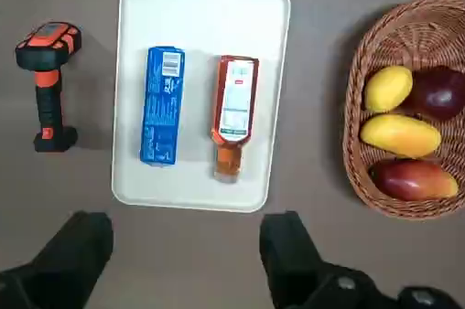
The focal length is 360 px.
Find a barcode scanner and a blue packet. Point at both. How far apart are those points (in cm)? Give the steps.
Barcode scanner: at (47, 48), depth ≈ 47.6 cm
Blue packet: at (165, 69), depth ≈ 51.6 cm
Gap in the image plane ≈ 15.7 cm
Depth gap = 51.6 − 47.6 = 4.0 cm
Straight-line distance = √(gap in the image plane² + depth gap²) = √(15.7² + 4.0²) = 16.2 cm
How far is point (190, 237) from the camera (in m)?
0.625
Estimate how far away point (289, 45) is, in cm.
57.0
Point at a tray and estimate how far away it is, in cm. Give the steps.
Location: (211, 18)
Edge pixels: (115, 87), (279, 98)
Span in pixels = √((279 − 115)² + (98 − 87)²) = 164 px
True span ≈ 26.8 cm
Depth = focal length × true span / span in pixels = 360 × 26.8 / 164 = 58.8 cm
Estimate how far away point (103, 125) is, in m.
0.587
